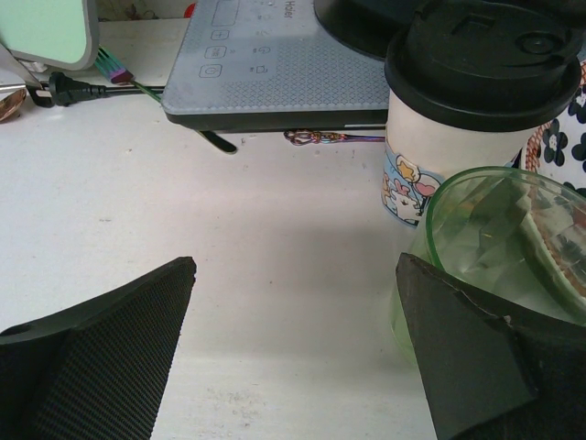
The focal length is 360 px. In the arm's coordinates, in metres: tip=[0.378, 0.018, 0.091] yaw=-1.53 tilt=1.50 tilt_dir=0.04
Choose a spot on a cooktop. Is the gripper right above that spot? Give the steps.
Cooktop: pixel (293, 63)
Going straight down, the gripper lands at: (296, 332)
Offset right in the picture ≈ 0.002 m
Offset up in the picture ≈ 0.195 m
Picture right, in the arm's axes = (cos(yaw), sin(yaw)) = (cos(-1.53), sin(-1.53)) = (0.041, -0.999)
Picture up, in the arm's axes = (-sin(yaw), cos(yaw)) = (0.999, 0.041)
Move = offset right × picture right + offset up × picture up = 0.002 × (0.041, -0.999) + 0.195 × (0.999, 0.041) = (0.195, 0.006) m
New position = tip + move = (0.378, 0.018) + (0.195, 0.006) = (0.573, 0.024) m
Distance to move = √(0.195² + 0.006²) = 0.195 m
Lined up (within 0.02 m)? 0.195 ≥ 0.02, so no
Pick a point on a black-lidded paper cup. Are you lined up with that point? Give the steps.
Black-lidded paper cup: pixel (467, 119)
Going straight down, the gripper lands at: (296, 332)
Offset right in the picture ≈ 0.082 m
Offset up in the picture ≈ 0.056 m
Picture right, in the arm's axes = (cos(yaw), sin(yaw)) = (cos(-1.53), sin(-1.53)) = (0.041, -0.999)
Picture up, in the arm's axes = (-sin(yaw), cos(yaw)) = (0.999, 0.041)
Move = offset right × picture right + offset up × picture up = 0.082 × (0.041, -0.999) + 0.056 × (0.999, 0.041) = (0.059, -0.080) m
New position = tip + move = (0.378, 0.018) + (0.059, -0.080) = (0.437, -0.062) m
Distance to move = √(0.059² + (-0.080)²) = 0.099 m
Lined up (within 0.02 m)? 0.099 ≥ 0.02, so no
